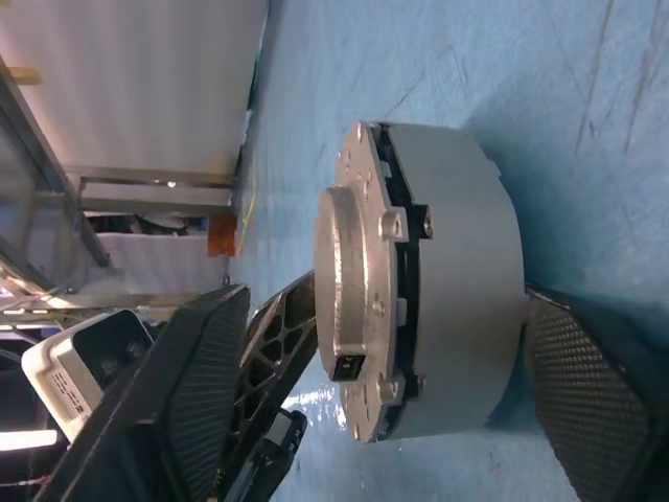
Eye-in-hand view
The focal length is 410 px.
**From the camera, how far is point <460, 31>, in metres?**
The depth is 0.140 metres.

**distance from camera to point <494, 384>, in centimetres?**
Roughly 9.4 centimetres from the viewpoint.

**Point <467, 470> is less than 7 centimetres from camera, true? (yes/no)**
No

